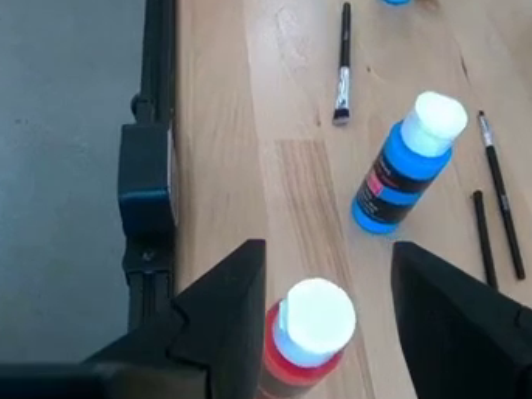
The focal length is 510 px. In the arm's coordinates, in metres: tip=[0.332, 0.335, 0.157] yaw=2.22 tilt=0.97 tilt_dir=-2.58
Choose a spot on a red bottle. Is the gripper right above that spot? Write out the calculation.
Red bottle: pixel (301, 343)
Spot straight below the gripper: (281, 369)
Gap right in the image ≈ 0.004 m
Gap up in the image ≈ 0.004 m
Image right, in the arm's axes = (cos(yaw), sin(yaw)) = (cos(2.22), sin(2.22)) = (-0.605, 0.797)
Image up, in the arm's axes = (-sin(yaw), cos(yaw)) = (-0.797, -0.605)
Move = gap right × image right + gap up × image up = 0.004 × (-0.605, 0.797) + 0.004 × (-0.797, -0.605) = (-0.006, 0.001) m
New position = tip + move = (0.332, 0.335) + (-0.006, 0.001) = (0.326, 0.336) m
Distance to move = √((-0.006)² + 0.001²) = 0.006 m
Lined up (within 0.02 m)? 0.006 < 0.02, so yes
